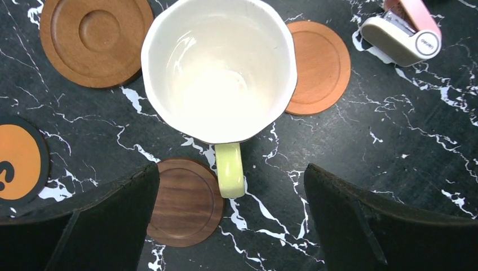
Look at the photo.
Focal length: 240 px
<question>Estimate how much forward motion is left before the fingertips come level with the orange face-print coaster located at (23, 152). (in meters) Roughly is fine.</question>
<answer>0.06 m</answer>
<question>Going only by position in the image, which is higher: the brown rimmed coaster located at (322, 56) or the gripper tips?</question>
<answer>the brown rimmed coaster located at (322, 56)</answer>
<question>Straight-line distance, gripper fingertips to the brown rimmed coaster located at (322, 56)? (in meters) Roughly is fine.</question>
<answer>0.15 m</answer>
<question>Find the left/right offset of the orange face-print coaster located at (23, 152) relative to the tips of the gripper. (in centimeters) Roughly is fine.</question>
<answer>21 cm to the left</answer>
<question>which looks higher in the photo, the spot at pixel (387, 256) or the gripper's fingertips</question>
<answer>the gripper's fingertips</answer>
